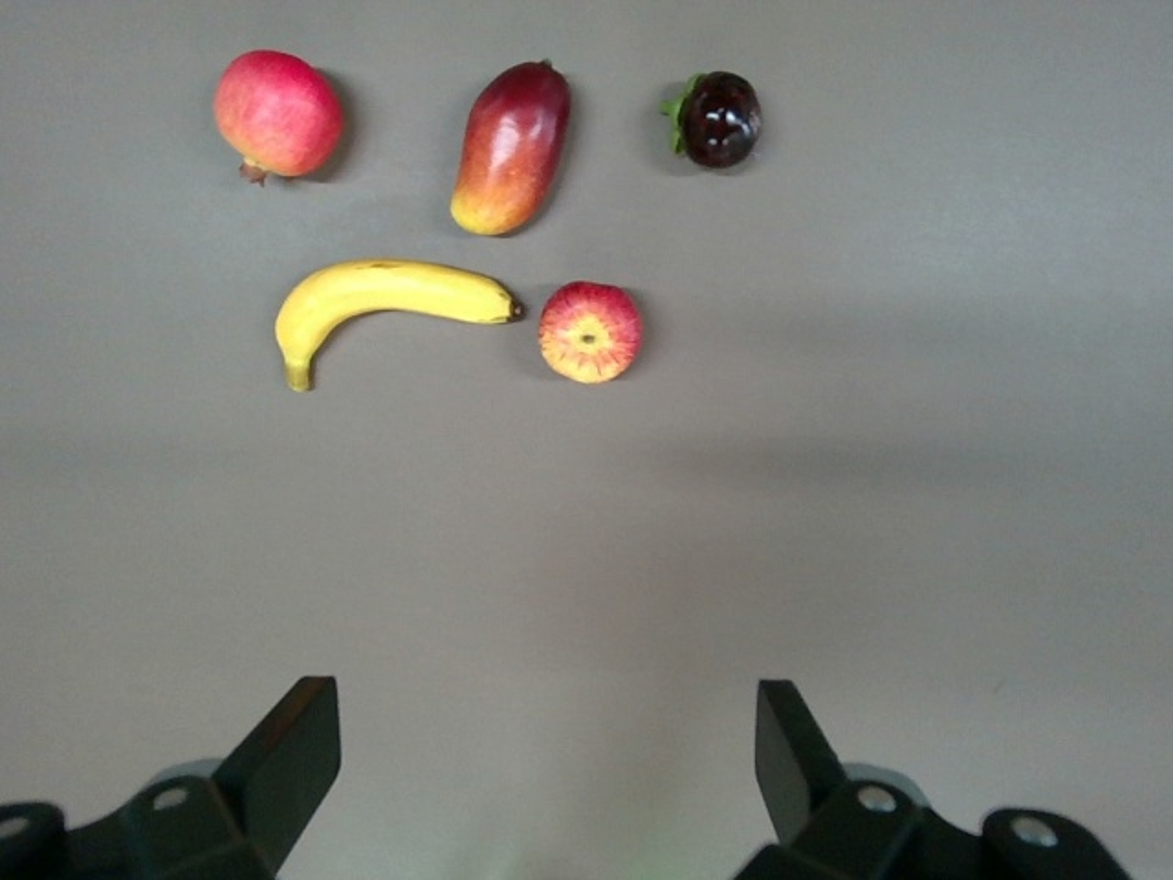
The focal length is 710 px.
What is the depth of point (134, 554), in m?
0.611
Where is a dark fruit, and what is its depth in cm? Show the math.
Pixel: (715, 118)
Opposite edges: (700, 73), (728, 165)
Span in pixels = √((728 − 700)² + (165 − 73)²) = 96 px
Physical span ≈ 6.2 cm
Distance = focal length × physical span / span in pixels = 710 × 6.2 / 96 = 45.9 cm
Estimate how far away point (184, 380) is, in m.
0.573
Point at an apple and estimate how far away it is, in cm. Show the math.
Pixel: (589, 325)
Opposite edges: (537, 331), (640, 331)
Span in pixels = 640 − 537 = 103 px
Physical span ≈ 7.2 cm
Distance = focal length × physical span / span in pixels = 710 × 7.2 / 103 = 49.6 cm
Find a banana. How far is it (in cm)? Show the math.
Pixel: (352, 288)
Opposite edges: (277, 341), (477, 274)
Span in pixels = √((477 − 277)² + (341 − 274)²) = 211 px
Physical span ≈ 16.3 cm
Distance = focal length × physical span / span in pixels = 710 × 16.3 / 211 = 54.8 cm
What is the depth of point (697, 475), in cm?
58.7
